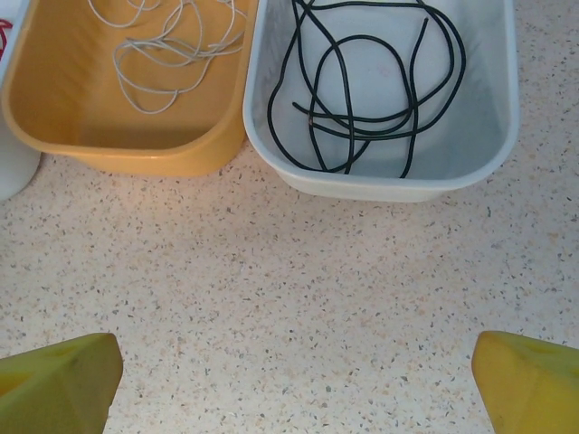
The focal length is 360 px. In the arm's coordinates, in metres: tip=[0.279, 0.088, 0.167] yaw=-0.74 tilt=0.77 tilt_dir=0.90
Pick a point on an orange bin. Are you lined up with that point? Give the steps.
Orange bin: at (127, 158)
Where the gripper would land, going straight down: (311, 340)
Gap right in the image ~ -0.110 m
Gap up in the image ~ 0.108 m
Image right, in the arm's axes = (cos(yaw), sin(yaw)) = (cos(-0.74), sin(-0.74)) = (0.738, -0.674)
Image up, in the arm's axes = (-sin(yaw), cos(yaw)) = (0.674, 0.738)
Move = gap right * image right + gap up * image up = -0.110 * (0.738, -0.674) + 0.108 * (0.674, 0.738) = (-0.008, 0.154) m
Target = tip + move = (0.279, 0.088) + (-0.008, 0.154) = (0.271, 0.242) m
Length of the move = sqrt((-0.008)**2 + 0.154**2) = 0.154 m
Lined up (within 0.02 m)? 0.154 >= 0.02, so no
